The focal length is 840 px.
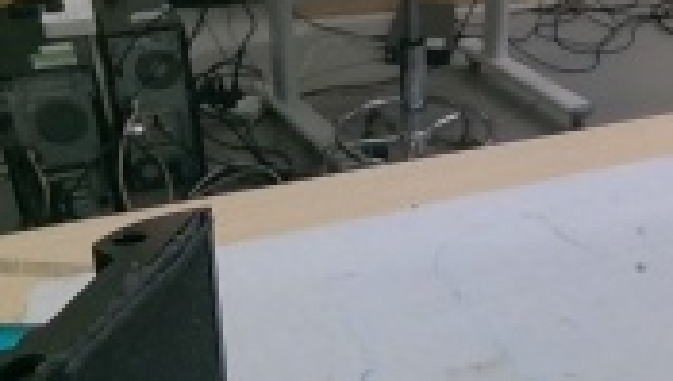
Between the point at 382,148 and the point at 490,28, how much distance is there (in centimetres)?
61.4

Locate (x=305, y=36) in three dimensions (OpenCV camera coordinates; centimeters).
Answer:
(-8.6, -46.8, 260.0)

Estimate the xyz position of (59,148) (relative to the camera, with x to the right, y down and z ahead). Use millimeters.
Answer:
(-467, -71, 1501)

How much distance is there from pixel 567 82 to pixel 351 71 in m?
0.59

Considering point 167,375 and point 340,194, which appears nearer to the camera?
point 167,375

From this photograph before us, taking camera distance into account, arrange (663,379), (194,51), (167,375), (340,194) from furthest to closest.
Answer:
(194,51) → (340,194) → (663,379) → (167,375)

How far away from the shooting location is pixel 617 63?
2342 millimetres

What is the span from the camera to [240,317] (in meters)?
0.38

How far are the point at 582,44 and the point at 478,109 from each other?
628 millimetres

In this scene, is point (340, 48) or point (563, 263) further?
point (340, 48)

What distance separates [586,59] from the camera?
236.9 cm

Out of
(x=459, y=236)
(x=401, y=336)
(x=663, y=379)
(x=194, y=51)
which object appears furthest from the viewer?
(x=194, y=51)

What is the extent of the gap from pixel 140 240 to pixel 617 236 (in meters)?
0.37

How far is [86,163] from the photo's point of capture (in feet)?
5.00

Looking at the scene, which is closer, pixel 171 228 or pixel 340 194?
pixel 171 228

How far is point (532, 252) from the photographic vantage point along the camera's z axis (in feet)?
1.35

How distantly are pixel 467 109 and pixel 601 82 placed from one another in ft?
1.49

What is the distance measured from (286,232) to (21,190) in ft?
3.92

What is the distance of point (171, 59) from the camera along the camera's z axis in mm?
1684

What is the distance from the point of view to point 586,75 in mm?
2277

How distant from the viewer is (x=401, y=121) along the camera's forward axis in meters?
1.66

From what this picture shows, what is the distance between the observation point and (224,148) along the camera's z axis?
1932 mm

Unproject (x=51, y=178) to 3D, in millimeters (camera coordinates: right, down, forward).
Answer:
(-487, -18, 1521)
